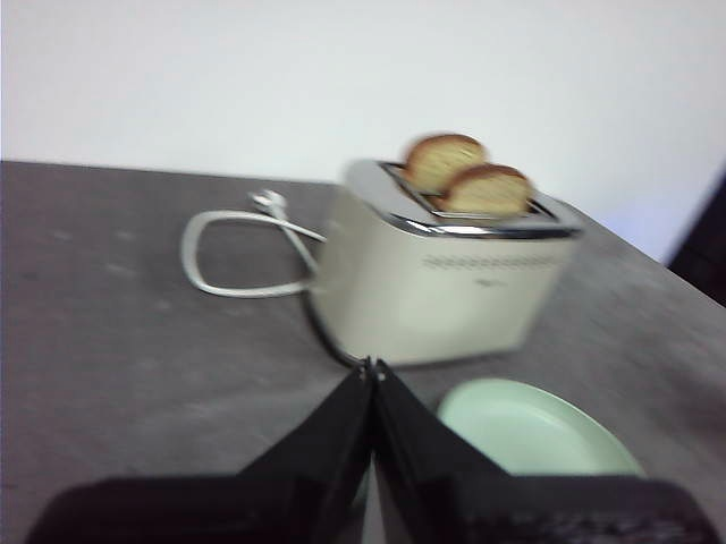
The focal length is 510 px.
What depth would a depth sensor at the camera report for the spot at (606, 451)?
~20.2 in
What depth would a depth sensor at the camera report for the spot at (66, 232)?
~23.5 in
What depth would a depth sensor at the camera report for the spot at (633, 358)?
~27.4 in
